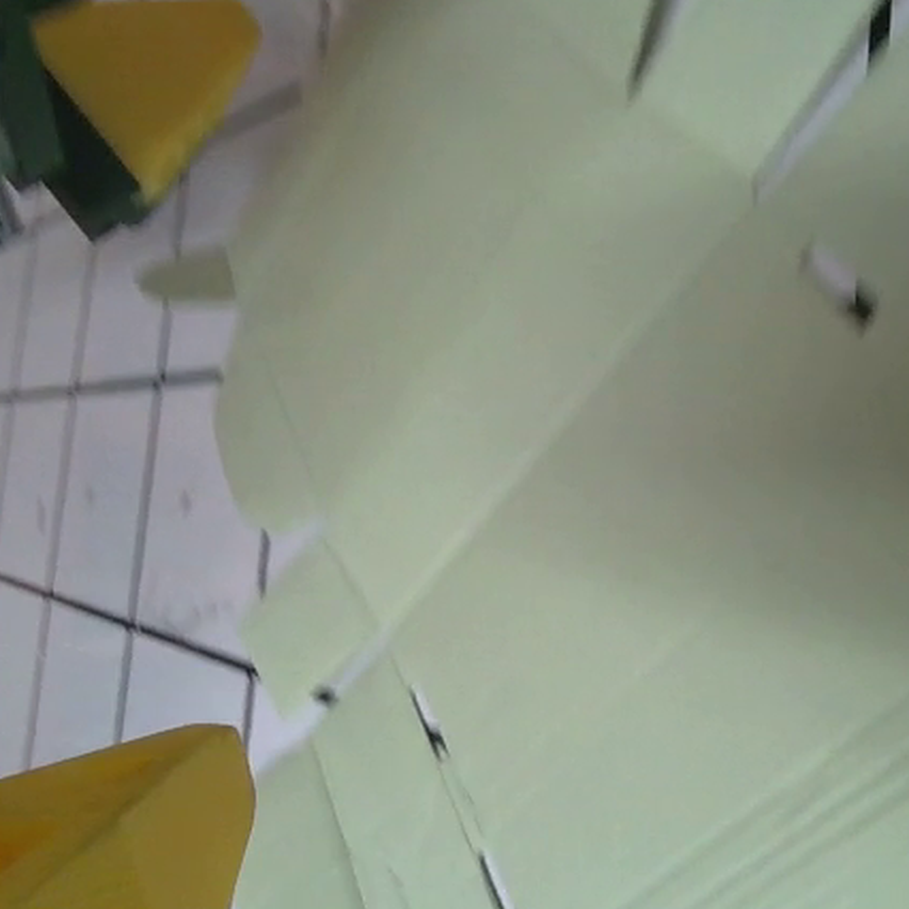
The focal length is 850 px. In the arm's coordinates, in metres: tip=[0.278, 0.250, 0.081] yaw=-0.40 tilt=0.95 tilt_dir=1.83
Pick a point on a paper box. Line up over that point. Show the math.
Paper box: pixel (711, 468)
Where the gripper would land: (861, 721)
Error right in the image ~ -0.025 m
Error up in the image ~ 0.048 m
Image right, in the arm's axes = (cos(yaw), sin(yaw)) = (cos(-0.40), sin(-0.40)) = (0.921, -0.389)
Image up, in the arm's axes = (-sin(yaw), cos(yaw)) = (0.389, 0.921)
Move = error right * image right + error up * image up = -0.025 * (0.921, -0.389) + 0.048 * (0.389, 0.921) = (-0.004, 0.054) m
Target = tip + move = (0.278, 0.250) + (-0.004, 0.054) = (0.274, 0.304) m
Length of the move = sqrt((-0.004)**2 + 0.054**2) = 0.054 m
Lined up before the move (within 0.02 m)? 0.054 >= 0.02, so no
